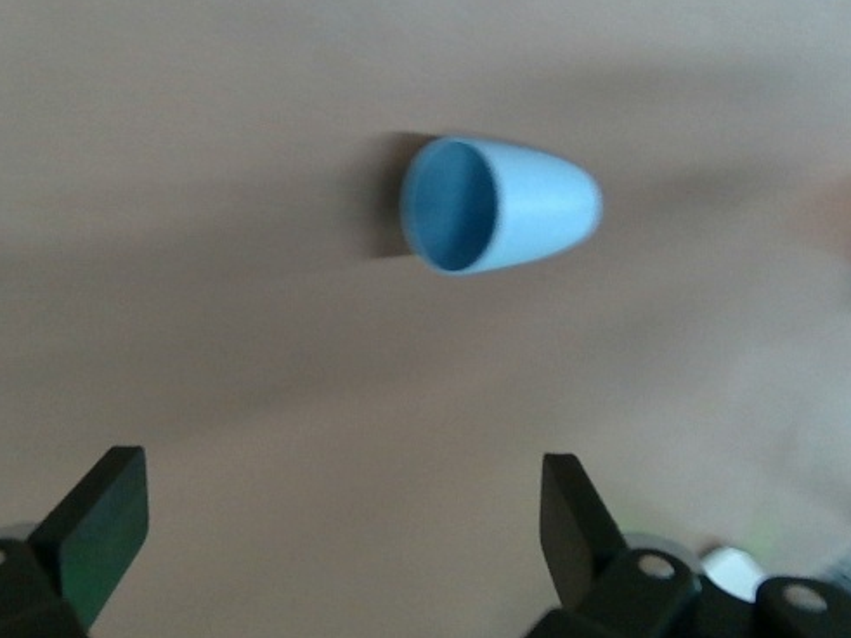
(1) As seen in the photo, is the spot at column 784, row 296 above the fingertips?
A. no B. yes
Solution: B
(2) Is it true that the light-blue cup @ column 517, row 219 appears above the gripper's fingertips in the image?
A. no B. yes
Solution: B
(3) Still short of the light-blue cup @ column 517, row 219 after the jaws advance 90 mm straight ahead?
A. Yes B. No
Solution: A
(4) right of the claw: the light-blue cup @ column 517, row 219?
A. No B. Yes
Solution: B
